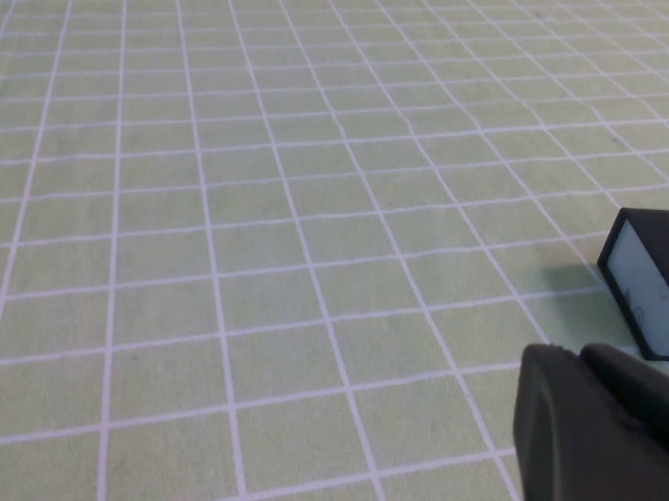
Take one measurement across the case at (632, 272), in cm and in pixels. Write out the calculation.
Physical size ≈ 6.0 cm
Edge pixels: (632, 209), (632, 336)
Size in pixels = 336 - 209 = 127 px
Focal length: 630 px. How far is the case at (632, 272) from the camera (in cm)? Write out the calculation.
Depth = focal length * physical size / size in pixels = 630 * 6.0 / 127 = 29.8 cm
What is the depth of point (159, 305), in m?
0.29
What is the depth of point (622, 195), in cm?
37.2
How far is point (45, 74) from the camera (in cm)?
45.4
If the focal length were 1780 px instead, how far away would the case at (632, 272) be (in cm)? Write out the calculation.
Depth = focal length * physical size / size in pixels = 1780 * 6.0 / 127 = 84.1 cm
